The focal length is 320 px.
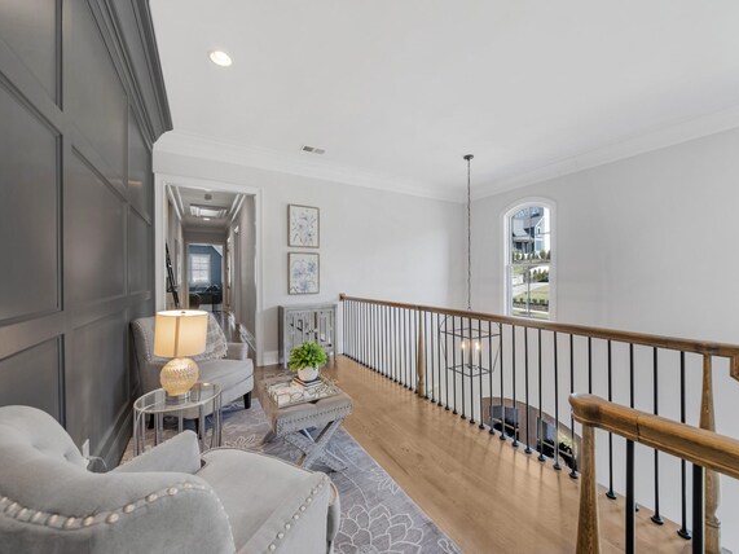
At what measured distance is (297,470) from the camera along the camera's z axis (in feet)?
4.14

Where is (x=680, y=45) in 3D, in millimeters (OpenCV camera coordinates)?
(2234, -1662, 2284)

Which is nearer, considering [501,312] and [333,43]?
[333,43]

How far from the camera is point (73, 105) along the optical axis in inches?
55.0

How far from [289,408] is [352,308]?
2842 millimetres

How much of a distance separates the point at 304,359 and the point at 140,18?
2.42m

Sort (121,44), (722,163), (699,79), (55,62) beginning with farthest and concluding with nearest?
(722,163)
(699,79)
(121,44)
(55,62)

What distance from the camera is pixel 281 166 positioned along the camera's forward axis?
4.30 m

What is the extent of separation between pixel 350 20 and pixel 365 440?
289cm

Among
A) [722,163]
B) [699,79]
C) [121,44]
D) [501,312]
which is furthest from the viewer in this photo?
[501,312]

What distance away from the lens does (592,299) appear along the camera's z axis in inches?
166

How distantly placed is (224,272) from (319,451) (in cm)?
939

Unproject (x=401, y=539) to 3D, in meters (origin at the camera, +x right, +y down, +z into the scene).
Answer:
(0.16, 1.25, 1.52)

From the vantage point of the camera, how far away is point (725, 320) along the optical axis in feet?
10.3

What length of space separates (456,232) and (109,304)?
212 inches

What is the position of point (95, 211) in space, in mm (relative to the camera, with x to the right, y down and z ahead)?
(-1445, -345, 1680)

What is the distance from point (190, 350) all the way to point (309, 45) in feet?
7.20

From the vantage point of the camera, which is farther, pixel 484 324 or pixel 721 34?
pixel 484 324

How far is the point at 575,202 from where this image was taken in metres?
4.40

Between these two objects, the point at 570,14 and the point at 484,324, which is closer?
the point at 570,14

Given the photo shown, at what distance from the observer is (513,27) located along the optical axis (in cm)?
212

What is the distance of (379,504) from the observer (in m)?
1.74

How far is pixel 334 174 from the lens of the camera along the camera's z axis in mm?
4712
